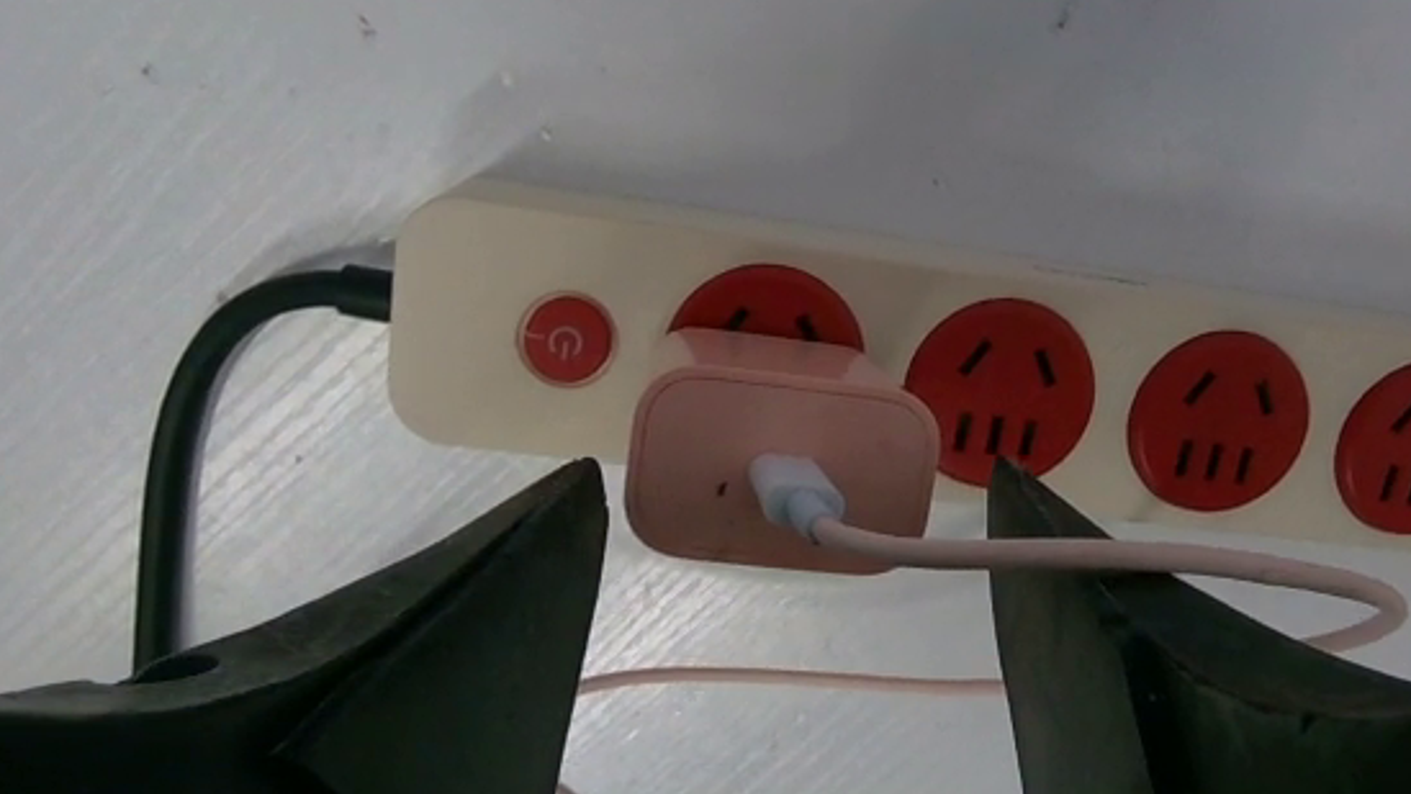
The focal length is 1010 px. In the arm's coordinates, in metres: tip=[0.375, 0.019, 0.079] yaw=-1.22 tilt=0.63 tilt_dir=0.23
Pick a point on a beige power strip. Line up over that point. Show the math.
Beige power strip: pixel (494, 250)
Spot straight below the gripper: (791, 492)
Error right in the picture ≈ -0.049 m
Error up in the picture ≈ 0.032 m
Picture right, in the arm's axes = (cos(yaw), sin(yaw)) = (cos(-1.22), sin(-1.22)) = (0.344, -0.939)
Picture up, in the arm's axes = (-sin(yaw), cos(yaw)) = (0.939, 0.344)
Move = error right · picture right + error up · picture up = -0.049 · (0.344, -0.939) + 0.032 · (0.939, 0.344) = (0.013, 0.057) m
Goal = tip + move = (0.375, 0.019) + (0.013, 0.057) = (0.388, 0.076) m
Length of the move = √(0.013² + 0.057²) = 0.058 m
Already lined up (within 0.02 m)? 0.058 ≥ 0.02, so no
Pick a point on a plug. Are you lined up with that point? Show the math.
Plug: pixel (731, 399)
Spot straight below the gripper: (791, 492)
Error right in the picture ≈ -0.008 m
Error up in the picture ≈ 0.017 m
Picture right, in the arm's axes = (cos(yaw), sin(yaw)) = (cos(-1.22), sin(-1.22)) = (0.344, -0.939)
Picture up, in the arm's axes = (-sin(yaw), cos(yaw)) = (0.939, 0.344)
Move = error right · picture right + error up · picture up = -0.008 · (0.344, -0.939) + 0.017 · (0.939, 0.344) = (0.013, 0.013) m
Goal = tip + move = (0.375, 0.019) + (0.013, 0.013) = (0.388, 0.032) m
Length of the move = √(0.013² + 0.013²) = 0.018 m
Lined up (within 0.02 m)? 0.018 < 0.02, so yes
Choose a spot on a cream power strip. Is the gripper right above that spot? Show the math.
Cream power strip: pixel (1157, 399)
Spot straight below the gripper: (791, 492)
Error right in the picture ≈ 0.072 m
Error up in the picture ≈ 0.000 m
Picture right, in the arm's axes = (cos(yaw), sin(yaw)) = (cos(-1.22), sin(-1.22)) = (0.344, -0.939)
Picture up, in the arm's axes = (-sin(yaw), cos(yaw)) = (0.939, 0.344)
Move = error right · picture right + error up · picture up = 0.072 · (0.344, -0.939) + 0.000 · (0.939, 0.344) = (0.025, -0.068) m
Goal = tip + move = (0.375, 0.019) + (0.025, -0.068) = (0.400, -0.049) m
Length of the move = √(0.025² + (-0.068)²) = 0.072 m
Lined up (within 0.02 m)? 0.072 ≥ 0.02, so no
